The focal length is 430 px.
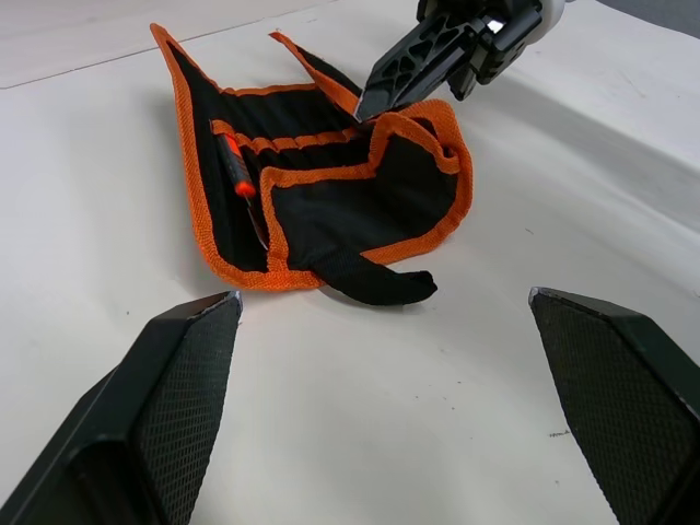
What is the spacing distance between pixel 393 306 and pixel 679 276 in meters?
0.171

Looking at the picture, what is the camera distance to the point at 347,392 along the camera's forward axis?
16.5 cm

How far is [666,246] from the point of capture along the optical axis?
0.835 ft

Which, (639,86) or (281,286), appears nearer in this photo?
(281,286)

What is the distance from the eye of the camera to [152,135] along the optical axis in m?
0.246

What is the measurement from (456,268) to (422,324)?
0.041 meters

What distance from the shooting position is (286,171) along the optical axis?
0.226m

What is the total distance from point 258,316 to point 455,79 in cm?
18.0

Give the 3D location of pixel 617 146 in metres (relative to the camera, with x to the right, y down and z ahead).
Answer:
(0.205, -0.087, 0.326)

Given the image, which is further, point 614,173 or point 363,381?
point 614,173

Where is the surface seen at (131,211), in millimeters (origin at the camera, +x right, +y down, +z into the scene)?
(-106, -23, 207)

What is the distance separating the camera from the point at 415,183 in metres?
0.223

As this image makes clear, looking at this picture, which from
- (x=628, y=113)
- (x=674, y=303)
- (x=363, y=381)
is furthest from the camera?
(x=628, y=113)

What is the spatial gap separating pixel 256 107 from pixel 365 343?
170mm

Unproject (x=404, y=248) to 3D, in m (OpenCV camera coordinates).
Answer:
(0.027, -0.006, 0.219)

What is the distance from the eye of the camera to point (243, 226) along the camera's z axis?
19.9 cm

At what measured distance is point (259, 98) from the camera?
0.276 meters

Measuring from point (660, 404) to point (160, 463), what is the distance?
72mm

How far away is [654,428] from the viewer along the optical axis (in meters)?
0.062

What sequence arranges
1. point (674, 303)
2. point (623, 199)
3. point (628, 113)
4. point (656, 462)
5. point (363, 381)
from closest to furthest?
point (656, 462) → point (363, 381) → point (674, 303) → point (623, 199) → point (628, 113)

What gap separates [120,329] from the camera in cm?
16.8

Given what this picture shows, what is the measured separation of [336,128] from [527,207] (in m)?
0.126

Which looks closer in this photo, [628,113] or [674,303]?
[674,303]
